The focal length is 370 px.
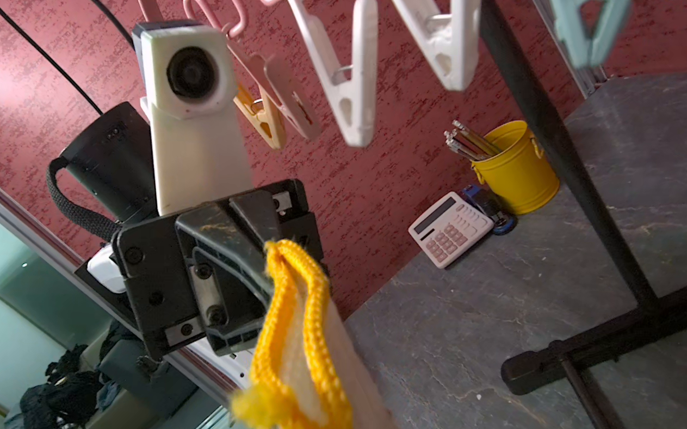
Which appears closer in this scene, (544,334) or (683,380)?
(683,380)

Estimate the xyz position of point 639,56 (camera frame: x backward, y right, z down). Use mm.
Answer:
(-710, 528, -263)

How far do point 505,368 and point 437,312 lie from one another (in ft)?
0.597

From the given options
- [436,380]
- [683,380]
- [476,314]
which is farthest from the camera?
[476,314]

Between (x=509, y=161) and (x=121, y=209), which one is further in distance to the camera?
(x=509, y=161)

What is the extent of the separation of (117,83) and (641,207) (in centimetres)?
83.5

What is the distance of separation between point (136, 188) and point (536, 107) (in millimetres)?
296

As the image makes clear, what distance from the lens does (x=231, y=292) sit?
164 millimetres

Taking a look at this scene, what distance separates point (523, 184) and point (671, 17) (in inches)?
12.91

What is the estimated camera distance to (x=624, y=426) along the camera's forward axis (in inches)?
13.70

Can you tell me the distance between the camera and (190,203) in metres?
0.187

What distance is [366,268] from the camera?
82.8 centimetres

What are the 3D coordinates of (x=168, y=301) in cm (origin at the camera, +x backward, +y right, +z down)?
(-16.8, -8.5, 3.9)

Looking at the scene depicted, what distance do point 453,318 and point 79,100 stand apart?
0.738m

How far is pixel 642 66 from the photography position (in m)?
0.730

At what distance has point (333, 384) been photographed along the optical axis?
7.5 centimetres

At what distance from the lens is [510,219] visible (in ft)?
2.103

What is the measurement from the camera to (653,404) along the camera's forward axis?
34.6cm

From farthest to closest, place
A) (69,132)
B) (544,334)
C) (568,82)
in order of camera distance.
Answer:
(568,82) > (69,132) > (544,334)

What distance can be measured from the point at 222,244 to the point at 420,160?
2.288 feet

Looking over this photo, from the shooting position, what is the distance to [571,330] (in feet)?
1.461

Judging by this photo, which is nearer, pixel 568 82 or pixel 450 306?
pixel 450 306

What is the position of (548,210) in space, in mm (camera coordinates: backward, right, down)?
(-615, 325, -4)
